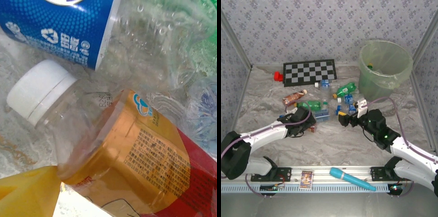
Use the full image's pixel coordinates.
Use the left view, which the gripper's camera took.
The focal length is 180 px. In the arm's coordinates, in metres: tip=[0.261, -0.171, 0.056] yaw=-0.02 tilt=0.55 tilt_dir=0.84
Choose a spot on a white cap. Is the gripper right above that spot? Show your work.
White cap: at (42, 91)
Spot straight below the gripper: (137, 175)
Offset right in the picture ≈ -0.044 m
Offset up in the picture ≈ 0.043 m
Picture right, in the arm's axes = (cos(yaw), sin(yaw)) = (cos(-0.02), sin(-0.02)) = (1.000, -0.020)
Picture up, in the arm's axes = (-sin(yaw), cos(yaw)) = (0.020, 1.000)
Move = offset right × picture right + offset up × picture up = -0.044 × (1.000, -0.020) + 0.043 × (0.020, 1.000) = (-0.043, 0.044) m
Goal = tip + move = (0.261, -0.171) + (-0.043, 0.044) = (0.218, -0.127) m
Length of the move = √((-0.043)² + 0.044²) = 0.062 m
Lined up (within 0.02 m)? 0.062 ≥ 0.02, so no
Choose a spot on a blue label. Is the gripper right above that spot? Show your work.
Blue label: at (70, 27)
Spot straight below the gripper: (137, 175)
Offset right in the picture ≈ -0.032 m
Offset up in the picture ≈ 0.067 m
Picture right, in the arm's axes = (cos(yaw), sin(yaw)) = (cos(-0.02), sin(-0.02)) = (1.000, -0.020)
Picture up, in the arm's axes = (-sin(yaw), cos(yaw)) = (0.020, 1.000)
Move = offset right × picture right + offset up × picture up = -0.032 × (1.000, -0.020) + 0.067 × (0.020, 1.000) = (-0.031, 0.068) m
Goal = tip + move = (0.261, -0.171) + (-0.031, 0.068) = (0.230, -0.103) m
Length of the move = √((-0.031)² + 0.068²) = 0.075 m
Lined up (within 0.02 m)? 0.075 ≥ 0.02, so no
